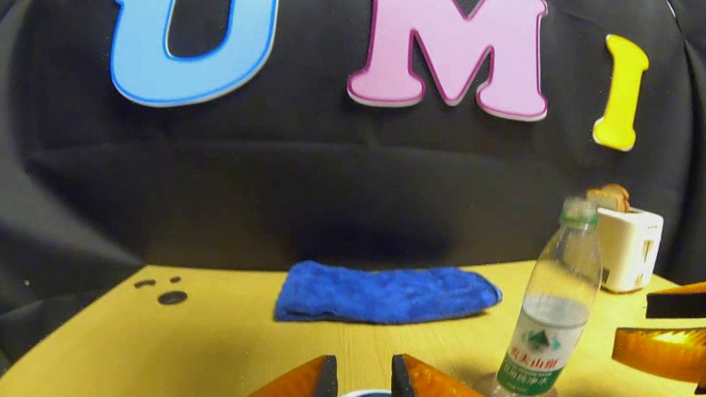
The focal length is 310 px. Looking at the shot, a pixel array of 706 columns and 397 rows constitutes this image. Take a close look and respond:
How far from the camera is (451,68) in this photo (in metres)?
0.412

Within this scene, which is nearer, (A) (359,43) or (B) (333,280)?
(A) (359,43)

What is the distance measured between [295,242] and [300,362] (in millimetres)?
244

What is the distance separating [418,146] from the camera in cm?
45.6

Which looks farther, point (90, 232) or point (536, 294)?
point (90, 232)

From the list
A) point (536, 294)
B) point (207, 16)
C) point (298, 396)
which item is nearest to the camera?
point (298, 396)

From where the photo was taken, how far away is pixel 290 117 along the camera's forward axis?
0.424m

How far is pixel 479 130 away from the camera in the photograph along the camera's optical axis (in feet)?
1.485

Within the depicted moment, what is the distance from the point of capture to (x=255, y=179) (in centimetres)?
45.4

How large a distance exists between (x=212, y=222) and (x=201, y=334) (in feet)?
0.707

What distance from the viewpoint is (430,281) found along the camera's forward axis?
484 mm

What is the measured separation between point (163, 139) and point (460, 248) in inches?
21.70

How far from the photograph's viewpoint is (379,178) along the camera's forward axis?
0.471 meters

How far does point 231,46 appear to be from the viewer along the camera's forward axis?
0.372 meters

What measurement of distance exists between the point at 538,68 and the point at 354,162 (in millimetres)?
372

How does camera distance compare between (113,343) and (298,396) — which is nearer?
(298,396)

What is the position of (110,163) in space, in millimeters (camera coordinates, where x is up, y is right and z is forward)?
(77, -411, 402)

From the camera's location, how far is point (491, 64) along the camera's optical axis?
16.18 inches

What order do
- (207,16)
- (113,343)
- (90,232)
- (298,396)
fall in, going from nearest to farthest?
1. (298,396)
2. (113,343)
3. (207,16)
4. (90,232)

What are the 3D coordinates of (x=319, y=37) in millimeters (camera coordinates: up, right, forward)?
(265, -48, 388)

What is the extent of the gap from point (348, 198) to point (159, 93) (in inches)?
13.84

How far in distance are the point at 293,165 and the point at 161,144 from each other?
21.9 cm

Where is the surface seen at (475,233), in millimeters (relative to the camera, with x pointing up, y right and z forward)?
(-70, 223, 526)
